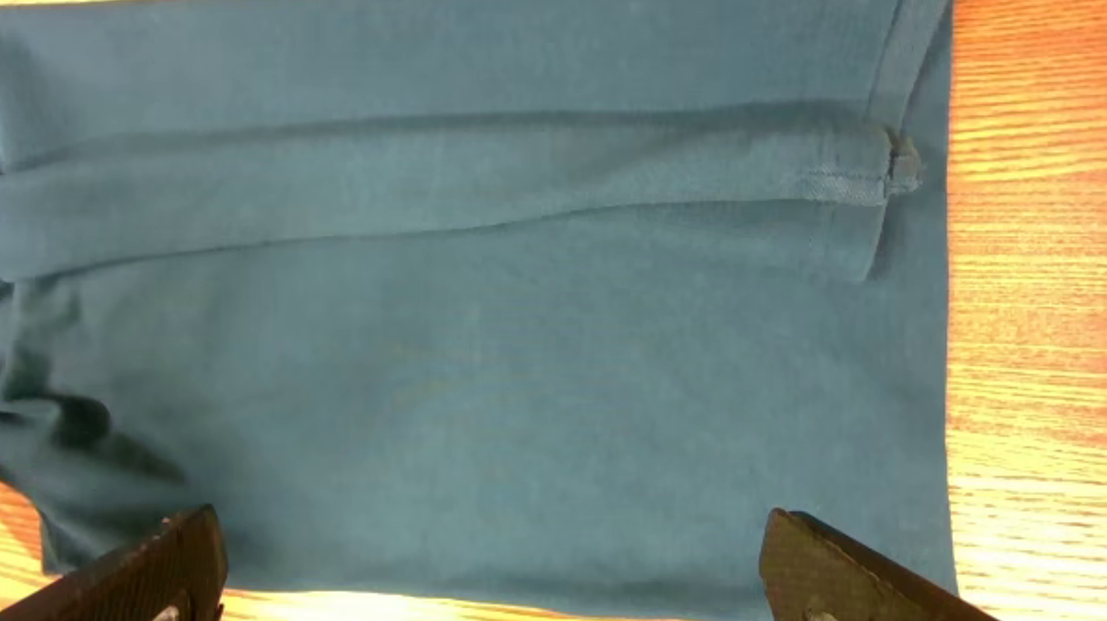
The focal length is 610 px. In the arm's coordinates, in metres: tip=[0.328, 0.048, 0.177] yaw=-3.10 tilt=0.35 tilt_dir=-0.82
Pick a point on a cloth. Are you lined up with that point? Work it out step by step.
Cloth: at (434, 270)
Where the gripper would land: (604, 327)
Error right in the image ≈ -0.082 m
Error up in the image ≈ 0.023 m
Image right, in the arm's axes = (cos(yaw), sin(yaw)) = (cos(-3.10), sin(-3.10)) = (-0.999, -0.042)
Image up, in the arm's axes = (-sin(yaw), cos(yaw)) = (0.042, -0.999)
Move = error right · image right + error up · image up = -0.082 · (-0.999, -0.042) + 0.023 · (0.042, -0.999) = (0.083, -0.020) m
Goal = tip + move = (0.328, 0.048) + (0.083, -0.020) = (0.411, 0.028) m
Length of the move = √(0.083² + (-0.020)²) = 0.085 m
Lined up (within 0.02 m)? 0.085 ≥ 0.02, so no
